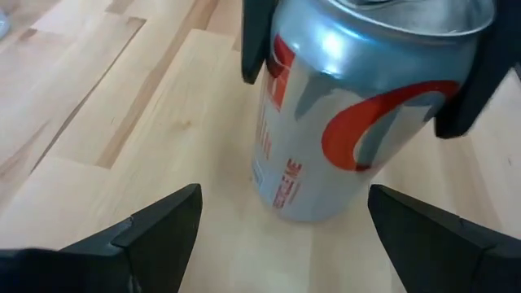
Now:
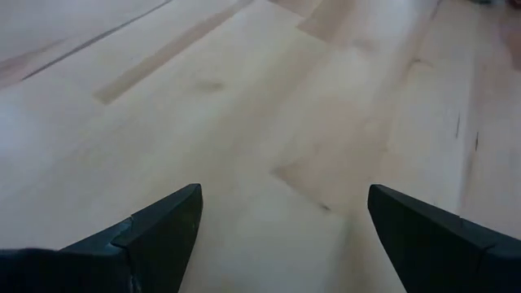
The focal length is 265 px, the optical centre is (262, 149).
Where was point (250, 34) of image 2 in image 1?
[197, 68]
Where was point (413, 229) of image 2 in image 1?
on the gripper
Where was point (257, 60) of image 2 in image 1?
[211, 90]
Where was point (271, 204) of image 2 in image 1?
[258, 201]
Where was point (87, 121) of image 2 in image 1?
[102, 187]
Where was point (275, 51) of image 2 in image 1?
[222, 77]
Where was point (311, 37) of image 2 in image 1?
hidden
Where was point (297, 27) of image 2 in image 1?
[232, 48]
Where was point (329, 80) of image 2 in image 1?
hidden
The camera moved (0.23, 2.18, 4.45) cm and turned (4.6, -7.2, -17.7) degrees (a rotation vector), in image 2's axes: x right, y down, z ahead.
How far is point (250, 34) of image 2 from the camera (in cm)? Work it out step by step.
In image 1: (197, 68)
Lens distortion: small
Corrected for the turn = (197, 68) rotated by (-4.6, 7.2, 17.7) degrees = (255, 81)
Disparity in y = 81 − 34 = 47 px
Pixels from centre = 81 − 149 = -68 px
Depth = (focal length × move down − pixels from centre × move ahead) ÷ disparity = (265 × 2.18 − (-68) × 4.45) ÷ 47 = (577.7 − (-302.6)) ÷ 47 = 880.3 ÷ 47 = 18.7 cm
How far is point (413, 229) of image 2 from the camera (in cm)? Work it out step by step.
In image 1: it moves with the camera, so can't triangulate
Estimated depth ≈ 8.0 cm
